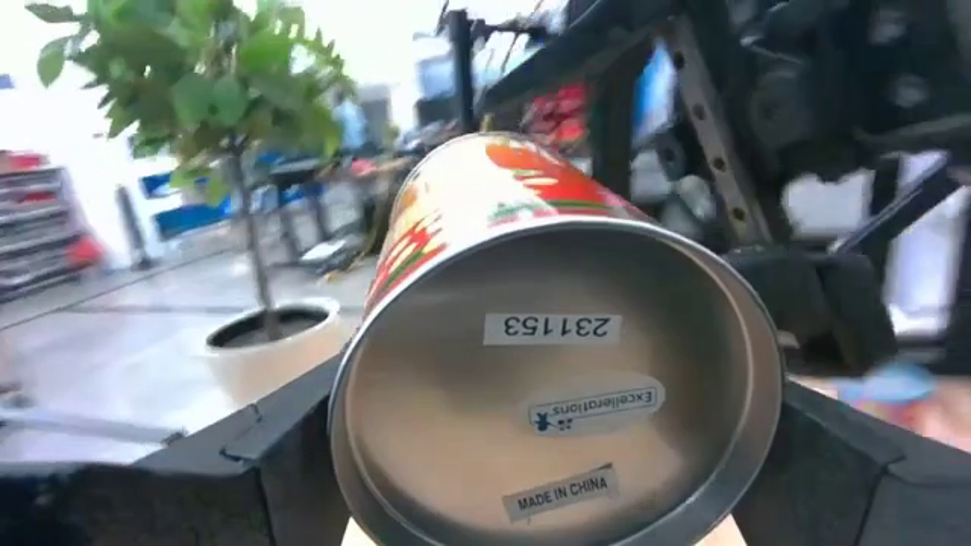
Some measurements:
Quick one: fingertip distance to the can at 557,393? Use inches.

around 1.2 in

